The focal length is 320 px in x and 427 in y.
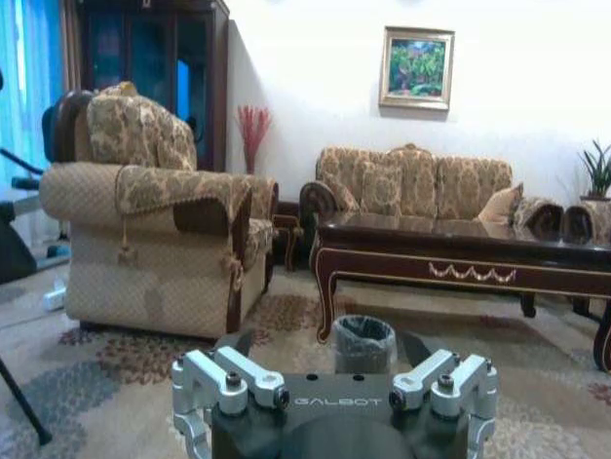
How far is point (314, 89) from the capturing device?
143.60 inches

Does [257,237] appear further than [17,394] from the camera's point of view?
Yes

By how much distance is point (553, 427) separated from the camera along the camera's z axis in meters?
1.219

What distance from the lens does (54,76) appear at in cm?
339.2

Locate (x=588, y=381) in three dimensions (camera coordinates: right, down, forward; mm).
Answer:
(1415, 572, 1531)

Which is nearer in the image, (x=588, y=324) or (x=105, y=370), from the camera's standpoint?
(x=105, y=370)

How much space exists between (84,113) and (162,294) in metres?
0.801

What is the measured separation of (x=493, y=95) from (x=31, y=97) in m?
4.876

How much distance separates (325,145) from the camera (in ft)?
12.077

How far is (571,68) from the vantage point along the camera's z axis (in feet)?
10.961

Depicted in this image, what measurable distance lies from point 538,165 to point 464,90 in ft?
3.436

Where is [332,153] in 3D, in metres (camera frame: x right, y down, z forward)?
(0.299, -0.617, 3.390)

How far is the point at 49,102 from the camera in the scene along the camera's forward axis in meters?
3.354

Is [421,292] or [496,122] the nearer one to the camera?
[421,292]

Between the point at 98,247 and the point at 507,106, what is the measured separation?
155.02 inches

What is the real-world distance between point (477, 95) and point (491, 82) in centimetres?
17.8

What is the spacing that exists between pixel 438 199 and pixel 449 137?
0.656 m

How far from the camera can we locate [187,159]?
7.264 ft

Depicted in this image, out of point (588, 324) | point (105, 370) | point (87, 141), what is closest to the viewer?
point (105, 370)

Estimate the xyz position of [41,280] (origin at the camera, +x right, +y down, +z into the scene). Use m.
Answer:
(-1.942, 0.281, 2.349)

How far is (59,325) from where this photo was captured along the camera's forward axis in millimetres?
1747

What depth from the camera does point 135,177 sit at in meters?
1.480

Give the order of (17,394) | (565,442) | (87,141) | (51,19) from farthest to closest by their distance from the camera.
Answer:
(51,19) → (87,141) → (565,442) → (17,394)
